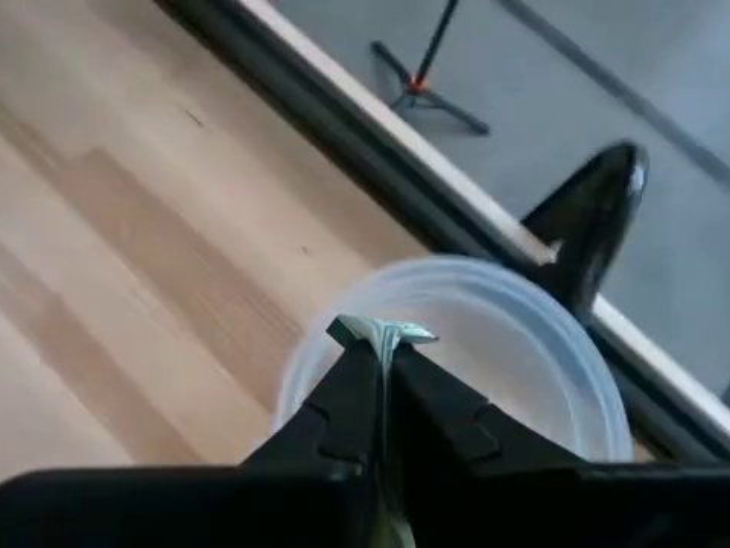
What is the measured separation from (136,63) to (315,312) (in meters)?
0.145

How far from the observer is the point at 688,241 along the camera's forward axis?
3.887 ft

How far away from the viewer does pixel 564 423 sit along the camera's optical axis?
6.49 inches

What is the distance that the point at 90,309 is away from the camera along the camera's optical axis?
0.601ft

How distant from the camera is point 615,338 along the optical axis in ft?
0.660

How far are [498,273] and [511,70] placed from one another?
1.241 metres

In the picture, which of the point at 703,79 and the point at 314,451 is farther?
the point at 703,79

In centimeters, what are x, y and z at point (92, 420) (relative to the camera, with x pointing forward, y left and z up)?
(17.1, 9.8, -5.3)

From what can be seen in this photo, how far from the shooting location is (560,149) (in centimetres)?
119.1

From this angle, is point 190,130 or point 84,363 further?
point 190,130

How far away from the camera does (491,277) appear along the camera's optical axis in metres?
0.164

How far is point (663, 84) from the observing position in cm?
136.1

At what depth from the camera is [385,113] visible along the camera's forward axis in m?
0.232

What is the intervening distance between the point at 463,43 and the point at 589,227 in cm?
118.6

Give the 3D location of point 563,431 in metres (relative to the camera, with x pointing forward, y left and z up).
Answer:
(0.165, -0.065, -0.052)

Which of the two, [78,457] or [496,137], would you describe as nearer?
[78,457]

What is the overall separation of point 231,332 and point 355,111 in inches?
4.35
